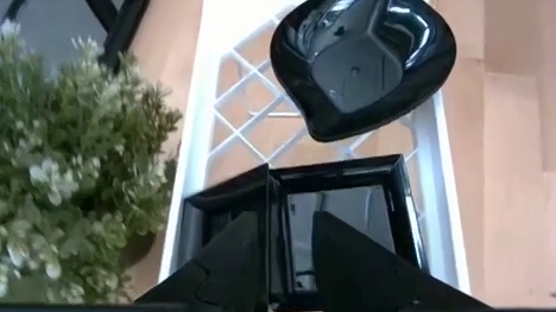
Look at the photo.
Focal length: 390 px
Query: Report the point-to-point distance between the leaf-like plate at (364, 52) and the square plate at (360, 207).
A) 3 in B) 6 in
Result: A
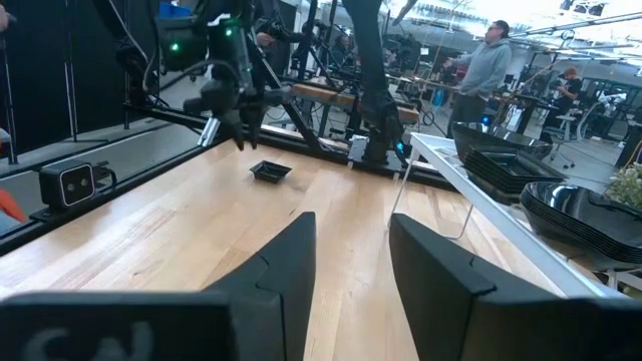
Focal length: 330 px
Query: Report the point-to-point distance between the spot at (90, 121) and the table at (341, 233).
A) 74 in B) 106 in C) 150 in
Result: A
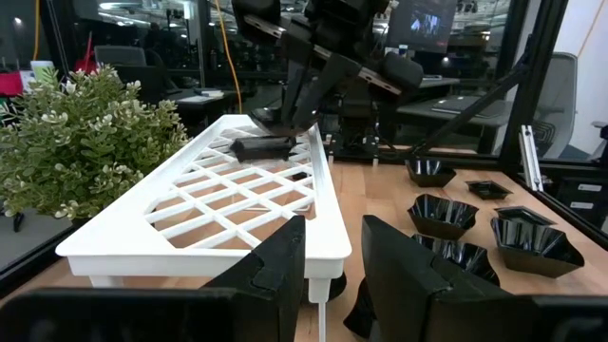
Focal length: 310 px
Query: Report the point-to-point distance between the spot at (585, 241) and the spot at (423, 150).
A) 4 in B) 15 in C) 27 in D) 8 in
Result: B
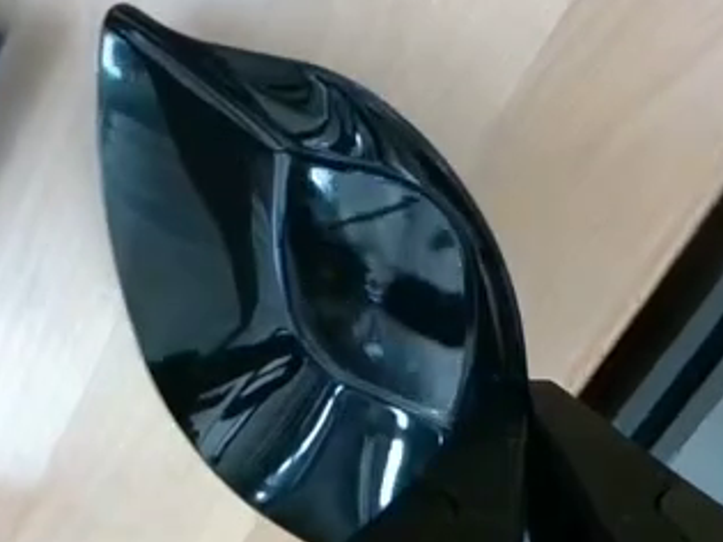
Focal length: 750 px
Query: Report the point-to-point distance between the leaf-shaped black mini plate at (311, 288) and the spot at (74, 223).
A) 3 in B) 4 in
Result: A
